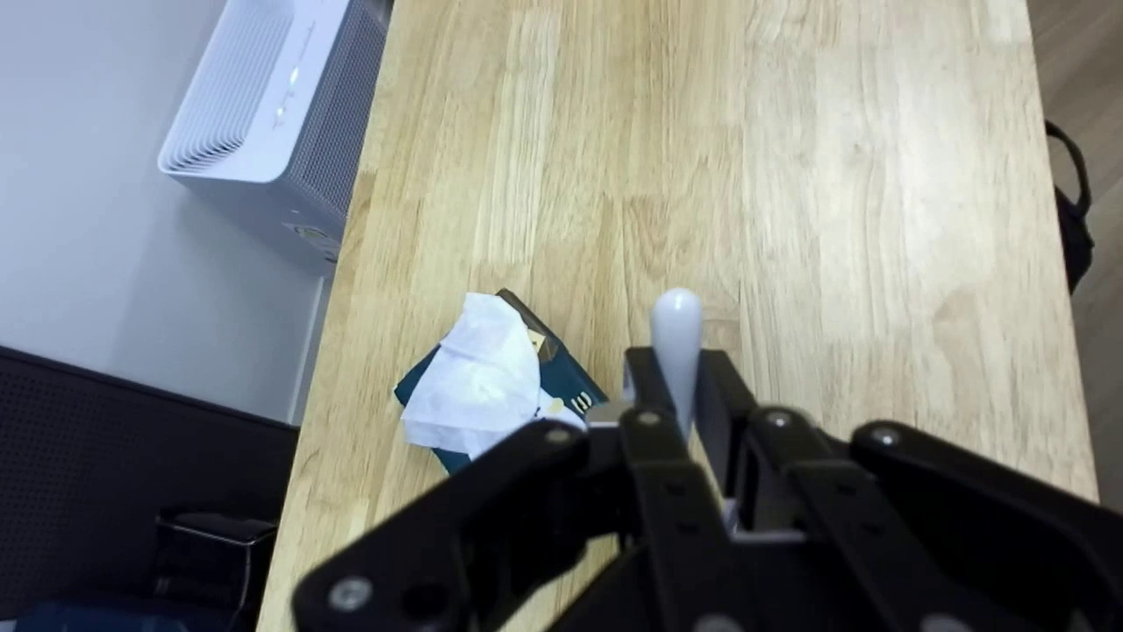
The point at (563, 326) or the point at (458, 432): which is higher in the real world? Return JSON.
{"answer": "point at (458, 432)"}

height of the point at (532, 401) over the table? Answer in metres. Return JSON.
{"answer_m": 0.030}

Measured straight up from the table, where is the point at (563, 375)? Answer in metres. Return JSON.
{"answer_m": 0.025}

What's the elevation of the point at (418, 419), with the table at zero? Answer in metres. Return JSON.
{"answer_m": 0.039}

